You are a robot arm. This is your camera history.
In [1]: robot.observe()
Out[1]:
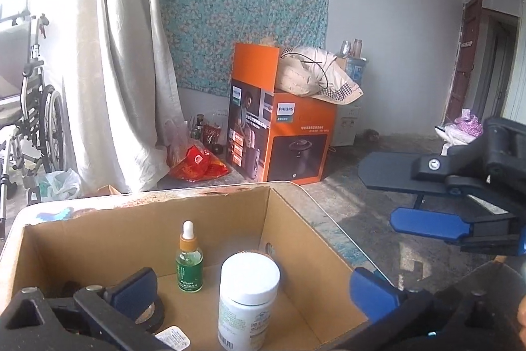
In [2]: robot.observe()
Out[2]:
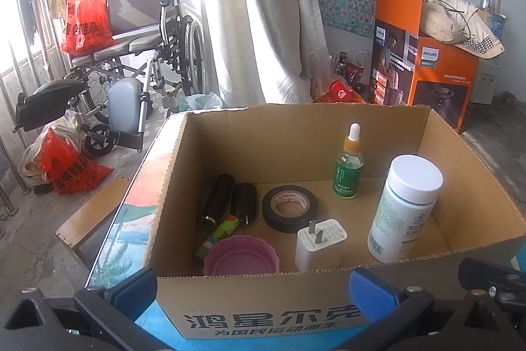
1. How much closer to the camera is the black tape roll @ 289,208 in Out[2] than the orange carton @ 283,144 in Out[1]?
1155 mm
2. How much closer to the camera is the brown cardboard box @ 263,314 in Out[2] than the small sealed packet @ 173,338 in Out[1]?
42 mm
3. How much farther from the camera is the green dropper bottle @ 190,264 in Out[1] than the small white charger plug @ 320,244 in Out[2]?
78 mm
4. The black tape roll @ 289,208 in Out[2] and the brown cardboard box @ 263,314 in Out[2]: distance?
Around 169 mm
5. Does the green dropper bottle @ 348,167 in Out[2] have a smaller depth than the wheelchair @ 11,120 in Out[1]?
Yes
